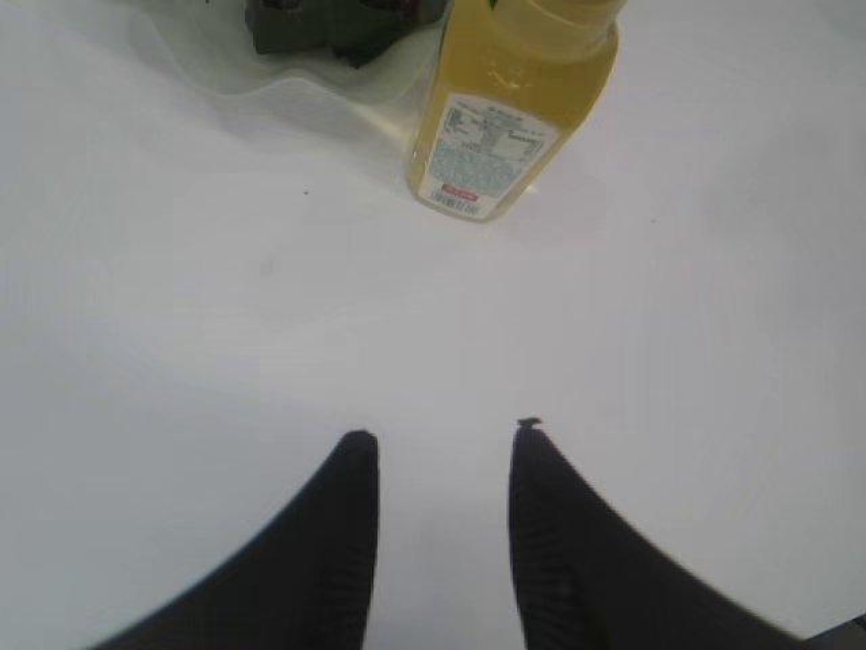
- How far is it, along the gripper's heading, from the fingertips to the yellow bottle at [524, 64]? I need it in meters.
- 0.131 meters
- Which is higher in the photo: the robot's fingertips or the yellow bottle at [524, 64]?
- the yellow bottle at [524, 64]
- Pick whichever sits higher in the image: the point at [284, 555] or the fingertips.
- the fingertips
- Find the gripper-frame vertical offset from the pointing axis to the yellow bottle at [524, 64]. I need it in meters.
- 0.067 meters up
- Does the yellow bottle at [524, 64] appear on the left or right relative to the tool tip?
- right
